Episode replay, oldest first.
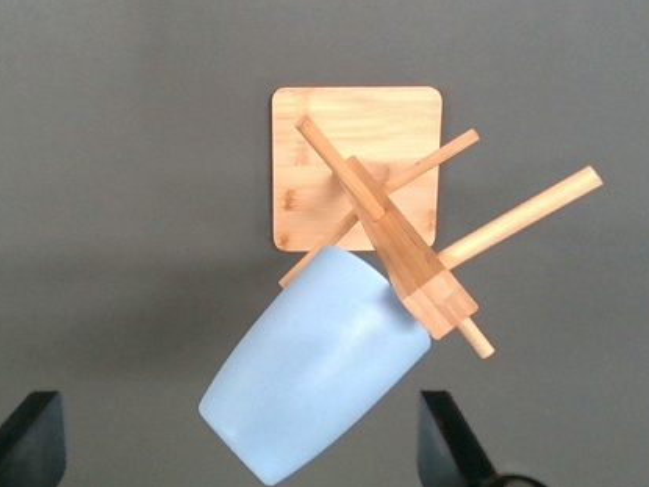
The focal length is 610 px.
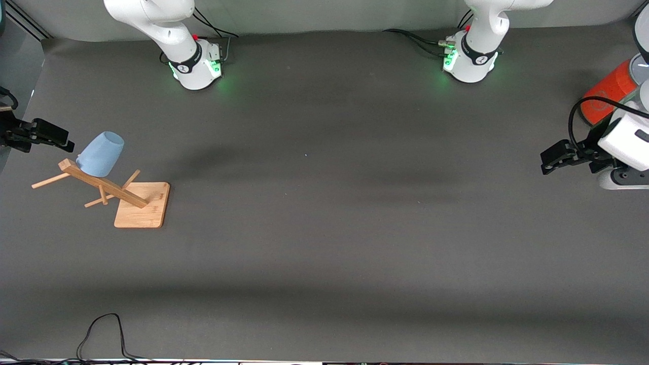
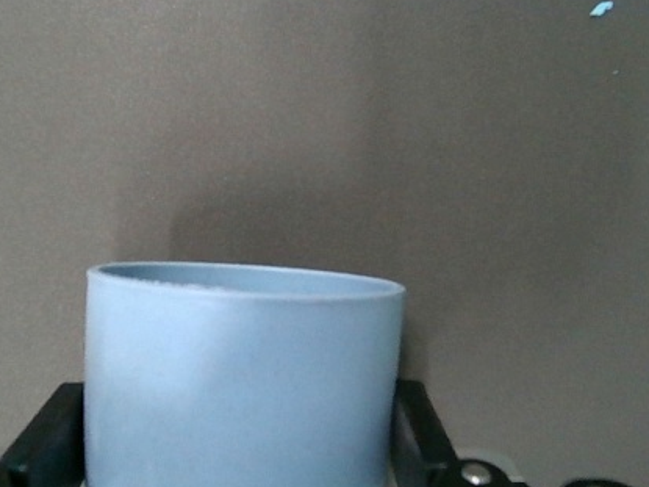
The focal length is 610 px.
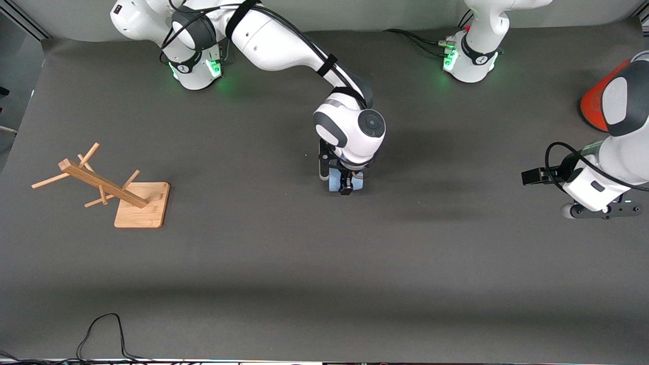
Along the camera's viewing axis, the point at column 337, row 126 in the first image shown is 22.5 in out.
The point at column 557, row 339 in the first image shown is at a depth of 26.3 in.
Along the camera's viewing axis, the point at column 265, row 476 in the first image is 11.6 in out.
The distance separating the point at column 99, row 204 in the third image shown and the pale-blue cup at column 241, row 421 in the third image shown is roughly 4.0 in.
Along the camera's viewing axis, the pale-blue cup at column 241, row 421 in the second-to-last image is 4.3 in out.
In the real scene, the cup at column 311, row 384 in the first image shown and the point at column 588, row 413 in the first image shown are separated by 20.4 in, point to point.
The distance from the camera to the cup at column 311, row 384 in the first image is 11.2 in.
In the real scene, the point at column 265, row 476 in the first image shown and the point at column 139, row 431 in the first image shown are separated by 16.3 in, point to point.
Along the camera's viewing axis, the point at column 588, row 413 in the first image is 27.4 in out.
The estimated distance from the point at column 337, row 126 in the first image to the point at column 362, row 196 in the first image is 8.6 in.
